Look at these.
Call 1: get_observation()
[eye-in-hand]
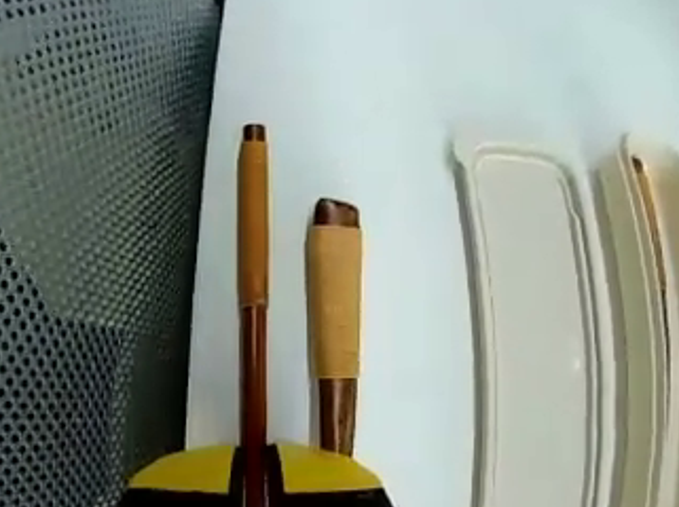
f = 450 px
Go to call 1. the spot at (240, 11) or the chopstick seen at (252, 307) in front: chopstick seen at (252, 307)
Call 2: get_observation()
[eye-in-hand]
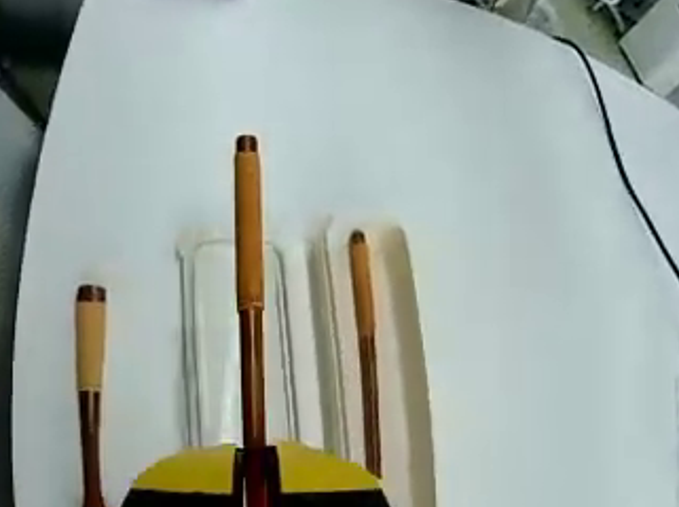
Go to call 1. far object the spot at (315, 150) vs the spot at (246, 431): spot at (315, 150)
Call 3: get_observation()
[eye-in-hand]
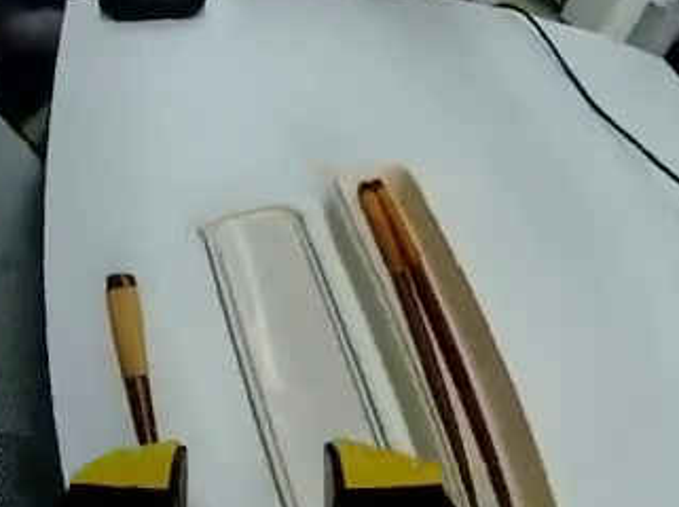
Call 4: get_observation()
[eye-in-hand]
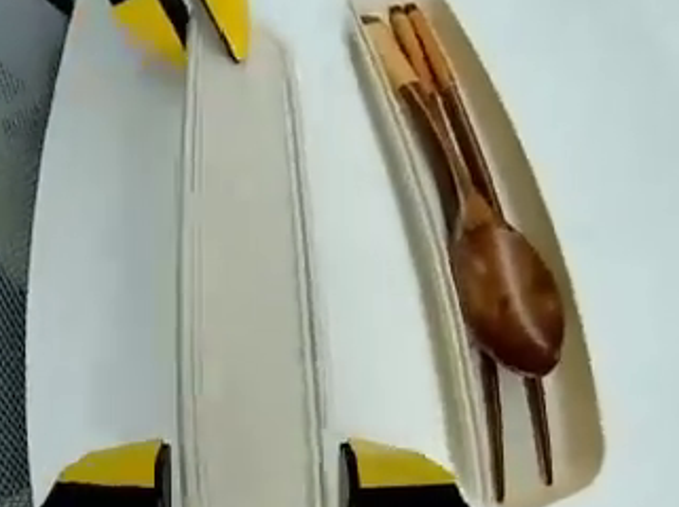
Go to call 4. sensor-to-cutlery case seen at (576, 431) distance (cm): 14.0
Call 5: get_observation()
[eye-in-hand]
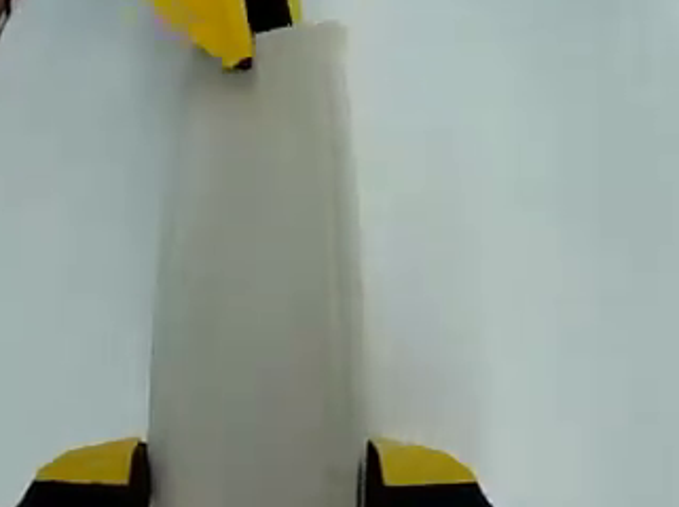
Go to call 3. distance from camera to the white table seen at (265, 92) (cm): 31.3
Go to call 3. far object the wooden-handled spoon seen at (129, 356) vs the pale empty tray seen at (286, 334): pale empty tray
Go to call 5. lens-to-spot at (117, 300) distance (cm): 14.7
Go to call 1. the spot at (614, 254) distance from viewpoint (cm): 16.9
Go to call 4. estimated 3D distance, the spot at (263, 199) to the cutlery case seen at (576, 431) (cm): 14.4
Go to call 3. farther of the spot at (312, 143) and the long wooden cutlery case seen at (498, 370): spot at (312, 143)
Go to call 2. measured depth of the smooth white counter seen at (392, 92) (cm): 34.0
